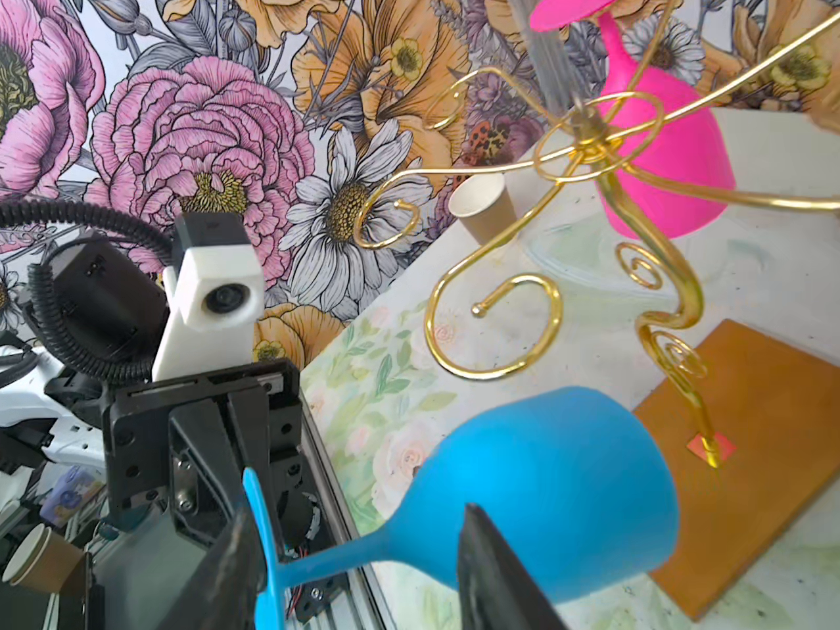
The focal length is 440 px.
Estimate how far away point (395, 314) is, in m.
0.734
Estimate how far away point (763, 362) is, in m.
0.373
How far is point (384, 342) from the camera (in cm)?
70.7
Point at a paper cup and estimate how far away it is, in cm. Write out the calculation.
Position in the image: (481, 203)
Edges: (463, 222), (505, 188)
Apparent size = √((505 − 463)² + (222 − 188)²) = 54 px
Actual size ≈ 7.2 cm
Distance = focal length × actual size ÷ apparent size = 440 × 7.2 ÷ 54 = 58.7 cm
